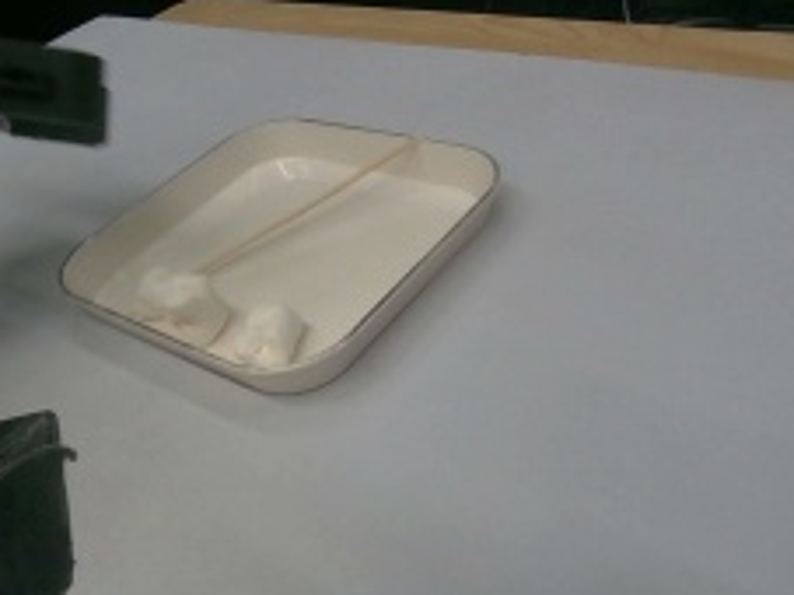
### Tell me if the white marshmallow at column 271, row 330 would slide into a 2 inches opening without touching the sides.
yes

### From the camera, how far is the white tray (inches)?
12.3

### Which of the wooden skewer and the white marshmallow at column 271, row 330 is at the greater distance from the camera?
wooden skewer

